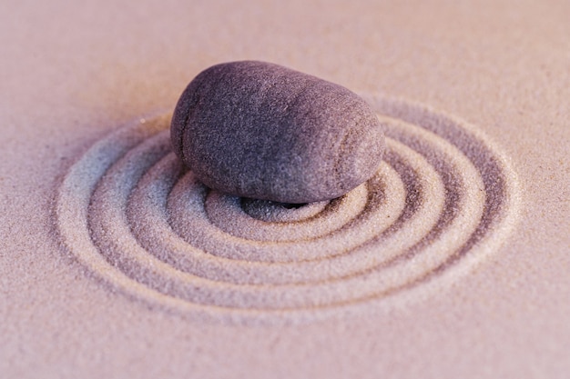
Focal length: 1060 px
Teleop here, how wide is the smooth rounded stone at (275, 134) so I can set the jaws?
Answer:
about 36 mm
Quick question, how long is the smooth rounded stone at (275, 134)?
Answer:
about 58 mm
